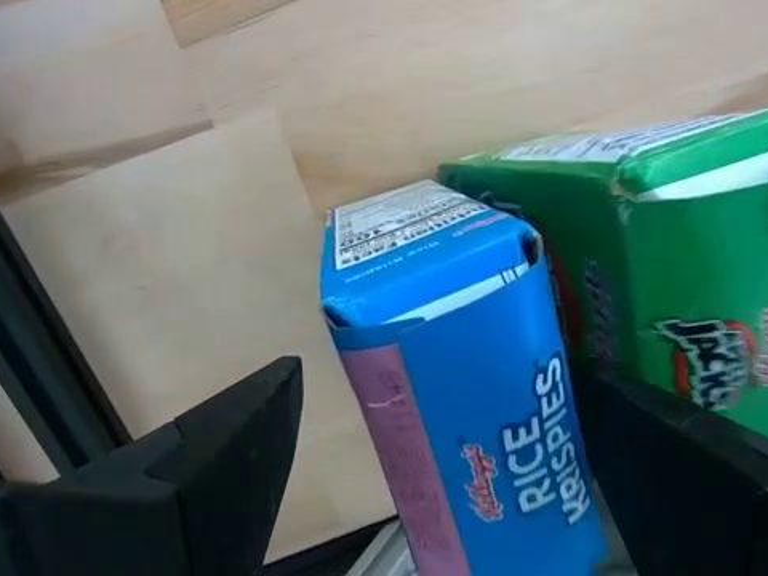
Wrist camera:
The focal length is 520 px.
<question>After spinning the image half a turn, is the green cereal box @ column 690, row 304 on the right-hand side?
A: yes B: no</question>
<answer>B</answer>
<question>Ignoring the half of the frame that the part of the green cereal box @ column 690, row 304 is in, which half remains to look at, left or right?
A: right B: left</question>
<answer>B</answer>
